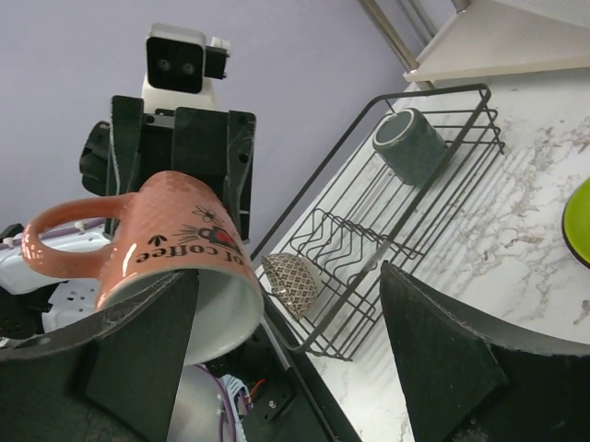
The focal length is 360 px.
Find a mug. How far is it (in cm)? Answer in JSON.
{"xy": [175, 227], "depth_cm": 15.2}
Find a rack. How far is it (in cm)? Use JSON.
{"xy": [367, 218], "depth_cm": 64.4}
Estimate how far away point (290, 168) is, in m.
0.840
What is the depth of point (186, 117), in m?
0.270
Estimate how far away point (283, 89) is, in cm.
78.1
